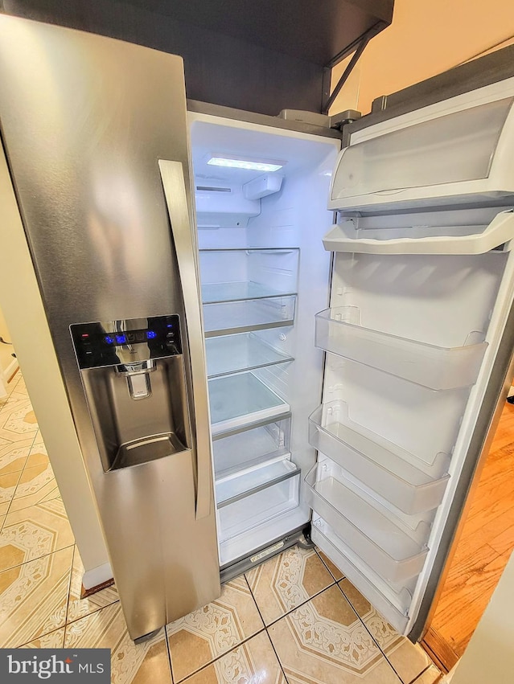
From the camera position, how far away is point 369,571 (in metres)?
1.13

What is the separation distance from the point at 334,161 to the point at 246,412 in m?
1.05

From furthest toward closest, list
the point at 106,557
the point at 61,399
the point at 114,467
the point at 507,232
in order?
the point at 106,557, the point at 61,399, the point at 114,467, the point at 507,232

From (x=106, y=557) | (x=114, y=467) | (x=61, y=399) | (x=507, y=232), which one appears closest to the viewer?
(x=507, y=232)

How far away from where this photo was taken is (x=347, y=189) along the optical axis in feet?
2.76

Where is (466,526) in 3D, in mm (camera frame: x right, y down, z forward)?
(1131, 996, 1539)

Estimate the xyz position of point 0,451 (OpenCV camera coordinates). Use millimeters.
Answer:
(-1846, 787, 2050)

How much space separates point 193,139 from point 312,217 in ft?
1.57

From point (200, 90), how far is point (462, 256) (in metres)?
0.93

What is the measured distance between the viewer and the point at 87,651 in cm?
105

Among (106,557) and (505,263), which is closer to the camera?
(505,263)

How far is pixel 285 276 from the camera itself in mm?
1298

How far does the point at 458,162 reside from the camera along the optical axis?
653mm

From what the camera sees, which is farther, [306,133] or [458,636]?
[458,636]

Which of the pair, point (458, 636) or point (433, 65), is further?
point (433, 65)

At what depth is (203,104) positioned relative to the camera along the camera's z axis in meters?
0.72

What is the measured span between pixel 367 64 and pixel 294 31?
120 centimetres

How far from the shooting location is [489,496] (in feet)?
5.62

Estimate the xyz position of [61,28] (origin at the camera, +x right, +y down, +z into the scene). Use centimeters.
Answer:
(-35, -57, 52)

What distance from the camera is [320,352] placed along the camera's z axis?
1138mm

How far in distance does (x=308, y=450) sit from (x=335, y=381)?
392 mm

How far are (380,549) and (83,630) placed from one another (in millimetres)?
1179

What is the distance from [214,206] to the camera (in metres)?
1.28
